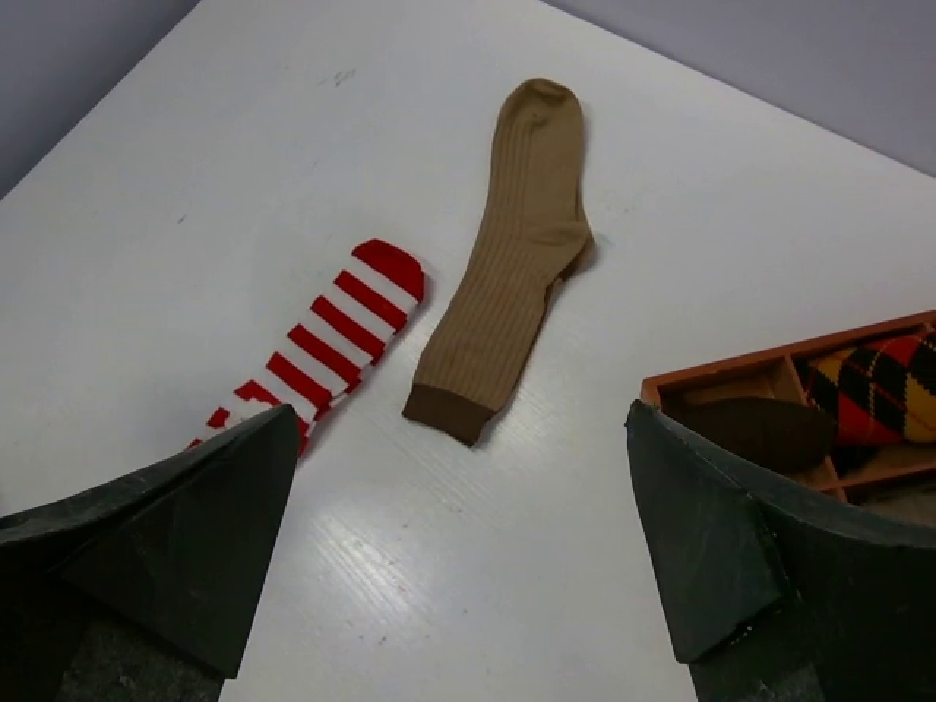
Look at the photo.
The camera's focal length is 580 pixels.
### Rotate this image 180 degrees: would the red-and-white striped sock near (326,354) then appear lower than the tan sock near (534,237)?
no

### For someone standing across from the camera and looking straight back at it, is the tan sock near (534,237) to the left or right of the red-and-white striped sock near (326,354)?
left

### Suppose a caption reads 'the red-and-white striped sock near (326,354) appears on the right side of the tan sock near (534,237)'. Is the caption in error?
yes

